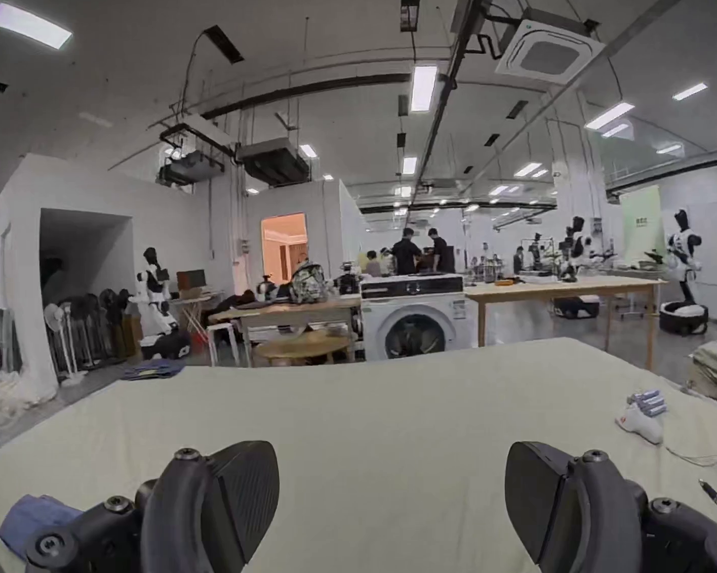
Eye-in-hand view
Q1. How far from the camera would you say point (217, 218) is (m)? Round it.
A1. about 6.10 m

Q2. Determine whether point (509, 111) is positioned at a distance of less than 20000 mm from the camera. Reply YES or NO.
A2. YES

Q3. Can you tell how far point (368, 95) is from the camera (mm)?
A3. about 6252 mm

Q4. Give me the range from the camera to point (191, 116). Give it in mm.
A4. about 3369 mm

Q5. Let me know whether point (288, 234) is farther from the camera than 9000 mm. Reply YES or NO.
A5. NO

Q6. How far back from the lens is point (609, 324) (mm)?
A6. about 2038 mm

